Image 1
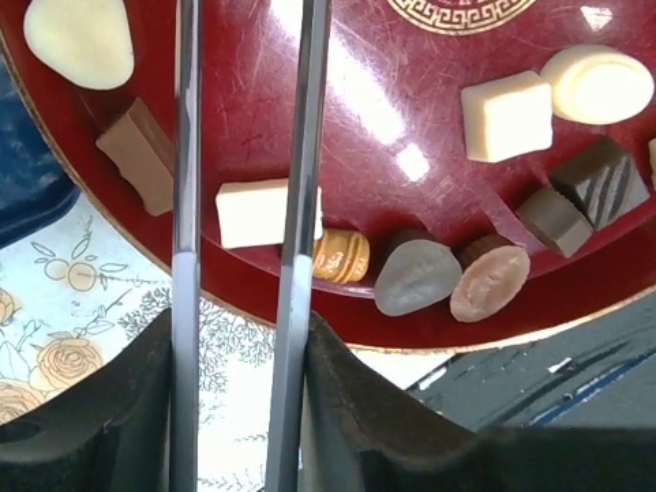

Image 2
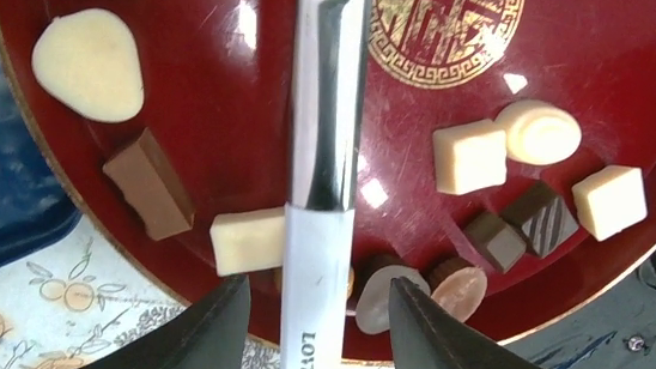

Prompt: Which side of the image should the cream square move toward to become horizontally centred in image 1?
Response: left

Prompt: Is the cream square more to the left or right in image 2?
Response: right

